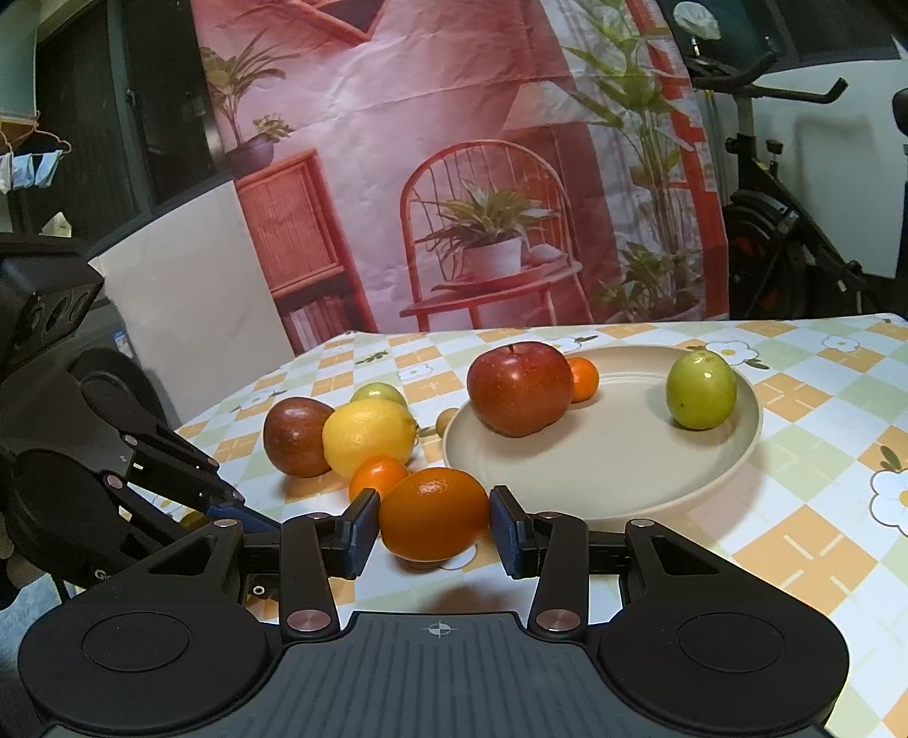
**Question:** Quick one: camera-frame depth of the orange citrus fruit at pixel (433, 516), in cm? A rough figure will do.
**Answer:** 13cm

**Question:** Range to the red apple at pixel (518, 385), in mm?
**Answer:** 253mm

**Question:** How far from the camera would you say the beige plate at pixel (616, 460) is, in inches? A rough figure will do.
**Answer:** 9in

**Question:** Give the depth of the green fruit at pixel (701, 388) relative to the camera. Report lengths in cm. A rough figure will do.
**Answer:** 20cm

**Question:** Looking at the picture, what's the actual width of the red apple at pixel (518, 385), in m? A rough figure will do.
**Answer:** 0.07m

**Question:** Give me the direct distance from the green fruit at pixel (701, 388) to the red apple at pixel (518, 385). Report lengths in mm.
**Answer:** 111mm

